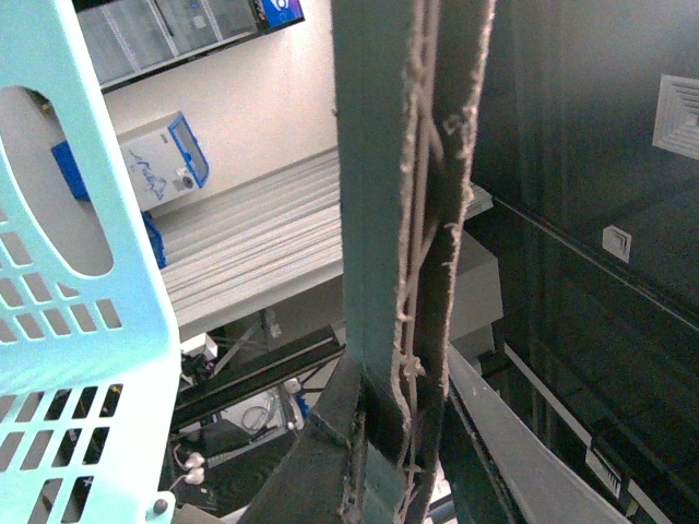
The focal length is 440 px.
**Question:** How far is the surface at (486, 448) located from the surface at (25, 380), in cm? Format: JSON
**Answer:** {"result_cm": 29.4}

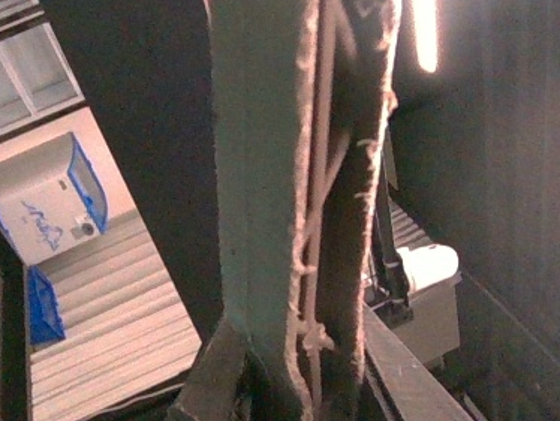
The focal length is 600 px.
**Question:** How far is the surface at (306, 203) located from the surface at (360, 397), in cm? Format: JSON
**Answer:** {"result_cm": 3.3}

